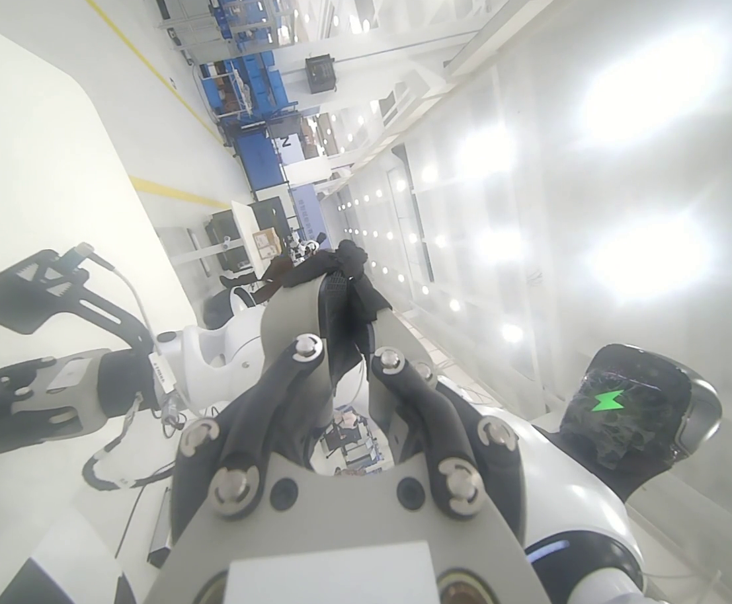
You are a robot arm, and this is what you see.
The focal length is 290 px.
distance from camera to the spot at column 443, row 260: 6.5 m
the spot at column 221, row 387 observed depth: 0.3 m
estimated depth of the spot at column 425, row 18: 4.7 m
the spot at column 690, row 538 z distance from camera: 3.9 m
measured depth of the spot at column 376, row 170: 7.6 m
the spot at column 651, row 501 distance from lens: 4.2 m
